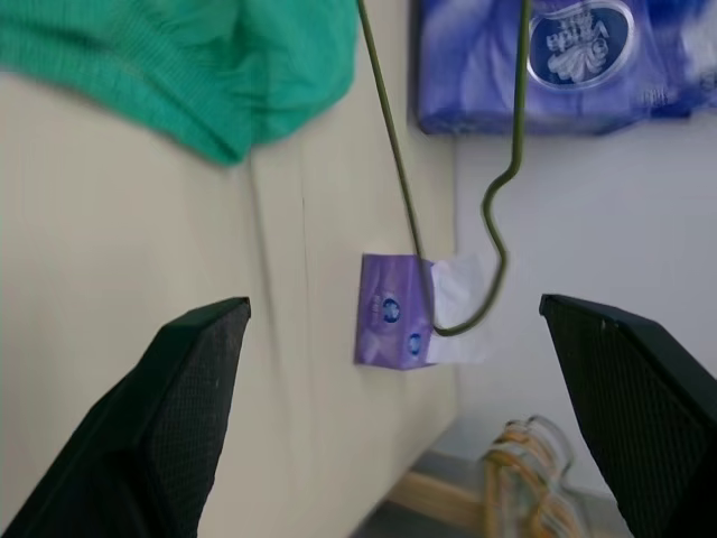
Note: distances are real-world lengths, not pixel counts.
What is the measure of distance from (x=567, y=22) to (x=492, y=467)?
51.9cm

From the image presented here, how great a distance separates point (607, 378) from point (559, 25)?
578 mm

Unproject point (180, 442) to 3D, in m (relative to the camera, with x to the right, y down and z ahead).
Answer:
(-0.026, 0.026, 0.066)

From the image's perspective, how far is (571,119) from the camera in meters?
0.541

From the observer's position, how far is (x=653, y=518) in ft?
0.214

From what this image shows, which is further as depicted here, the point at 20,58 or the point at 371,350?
the point at 371,350

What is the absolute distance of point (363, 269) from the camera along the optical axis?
1.578 ft

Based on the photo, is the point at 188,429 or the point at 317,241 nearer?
the point at 188,429

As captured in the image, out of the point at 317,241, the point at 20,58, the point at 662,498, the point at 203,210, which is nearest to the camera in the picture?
the point at 662,498

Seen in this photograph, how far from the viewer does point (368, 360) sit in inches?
18.33

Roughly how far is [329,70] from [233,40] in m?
0.113

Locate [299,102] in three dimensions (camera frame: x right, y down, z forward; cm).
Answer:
(-4.2, -12.9, 34.1)

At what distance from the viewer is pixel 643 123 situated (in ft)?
1.944

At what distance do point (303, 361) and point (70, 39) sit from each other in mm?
281

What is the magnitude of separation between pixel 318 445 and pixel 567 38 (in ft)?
1.766

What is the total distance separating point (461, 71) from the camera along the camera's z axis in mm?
531

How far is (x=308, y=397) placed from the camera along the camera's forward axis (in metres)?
0.402

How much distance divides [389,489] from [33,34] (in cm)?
57.1

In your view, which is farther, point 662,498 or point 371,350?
point 371,350

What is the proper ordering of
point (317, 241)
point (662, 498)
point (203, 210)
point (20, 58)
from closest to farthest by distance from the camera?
1. point (662, 498)
2. point (20, 58)
3. point (203, 210)
4. point (317, 241)

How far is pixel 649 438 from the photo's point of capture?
67 mm

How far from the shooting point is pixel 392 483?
1.896 ft

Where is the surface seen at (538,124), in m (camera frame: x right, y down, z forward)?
(0.235, -0.185, 0.564)
